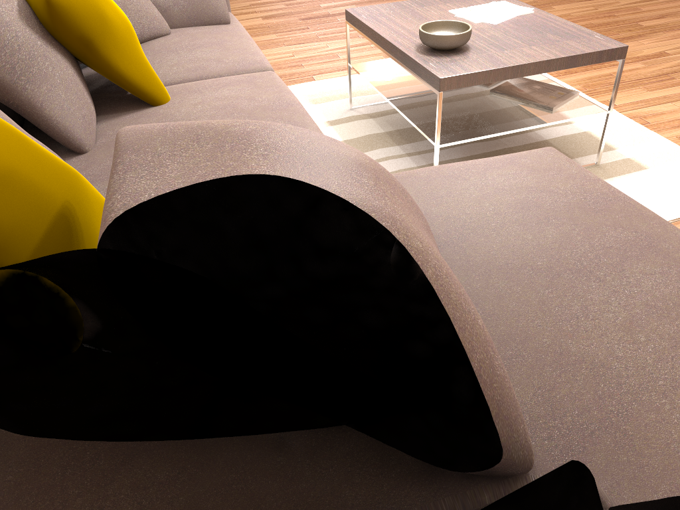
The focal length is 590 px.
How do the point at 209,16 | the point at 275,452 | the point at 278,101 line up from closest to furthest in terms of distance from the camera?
the point at 275,452
the point at 278,101
the point at 209,16

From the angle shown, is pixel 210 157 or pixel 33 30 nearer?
pixel 210 157

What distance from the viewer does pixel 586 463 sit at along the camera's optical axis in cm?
92

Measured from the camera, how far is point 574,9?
4836mm

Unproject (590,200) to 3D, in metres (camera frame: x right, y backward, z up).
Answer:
(0.63, -1.49, 0.14)

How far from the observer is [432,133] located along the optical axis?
2.51 metres

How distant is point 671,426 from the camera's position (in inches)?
37.2

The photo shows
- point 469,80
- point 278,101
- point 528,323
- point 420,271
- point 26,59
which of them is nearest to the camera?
point 528,323

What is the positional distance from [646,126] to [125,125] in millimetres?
2569

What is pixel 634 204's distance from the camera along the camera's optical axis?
150 cm

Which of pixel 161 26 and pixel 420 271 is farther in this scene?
pixel 161 26

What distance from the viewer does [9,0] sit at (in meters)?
1.75

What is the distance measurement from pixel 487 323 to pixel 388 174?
0.35 metres

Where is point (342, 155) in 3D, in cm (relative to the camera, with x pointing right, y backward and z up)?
(0, -106, 18)

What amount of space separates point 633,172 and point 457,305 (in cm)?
218

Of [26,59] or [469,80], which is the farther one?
[469,80]

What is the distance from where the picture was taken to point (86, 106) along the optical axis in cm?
193

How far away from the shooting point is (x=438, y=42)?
241cm

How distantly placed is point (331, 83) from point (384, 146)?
0.95m

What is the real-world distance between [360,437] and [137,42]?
5.75 ft

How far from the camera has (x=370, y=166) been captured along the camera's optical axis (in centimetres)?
111

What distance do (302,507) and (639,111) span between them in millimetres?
3118

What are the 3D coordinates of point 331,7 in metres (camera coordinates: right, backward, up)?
(-0.08, -5.24, 2.20)
